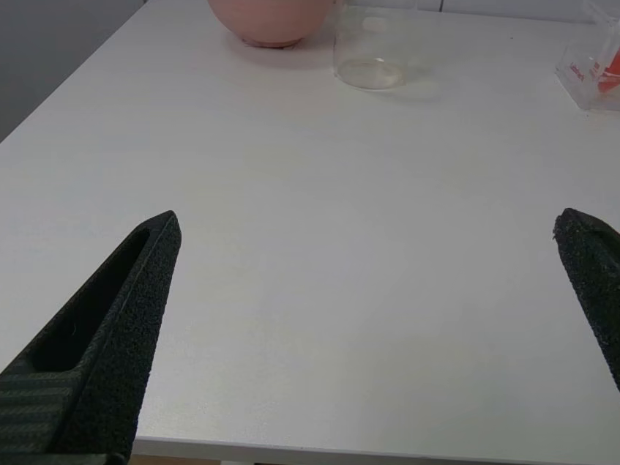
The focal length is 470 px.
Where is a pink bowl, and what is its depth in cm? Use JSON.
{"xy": [270, 10], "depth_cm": 45.9}
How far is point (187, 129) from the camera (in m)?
0.389
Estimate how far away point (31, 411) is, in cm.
6.6
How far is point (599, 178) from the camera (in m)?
0.368
